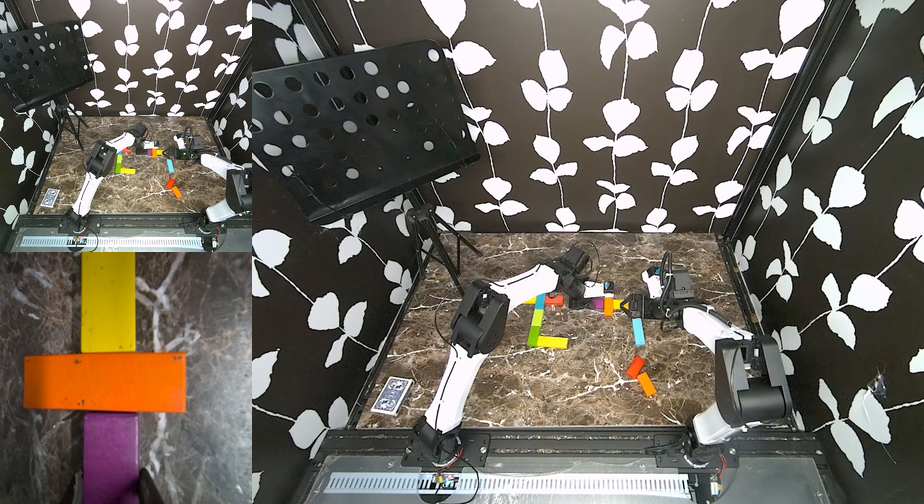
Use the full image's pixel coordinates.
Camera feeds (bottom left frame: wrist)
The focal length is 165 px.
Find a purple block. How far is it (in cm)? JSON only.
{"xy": [111, 441], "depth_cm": 8.7}
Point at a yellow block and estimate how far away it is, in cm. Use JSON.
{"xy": [108, 296], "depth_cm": 8.9}
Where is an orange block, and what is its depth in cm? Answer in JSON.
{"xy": [105, 382], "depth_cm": 8.8}
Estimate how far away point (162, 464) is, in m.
0.096
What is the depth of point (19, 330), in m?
0.113
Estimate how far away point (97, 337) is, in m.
0.090
